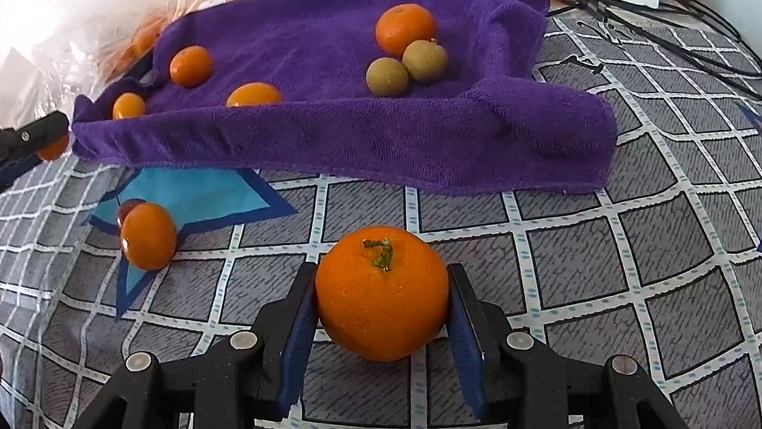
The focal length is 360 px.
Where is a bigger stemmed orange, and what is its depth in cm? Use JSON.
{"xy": [382, 291], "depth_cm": 9.3}
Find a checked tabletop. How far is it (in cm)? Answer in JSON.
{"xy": [636, 250], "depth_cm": 11.5}
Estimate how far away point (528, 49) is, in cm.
18.9
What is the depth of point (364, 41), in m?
0.261
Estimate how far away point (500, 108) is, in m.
0.135
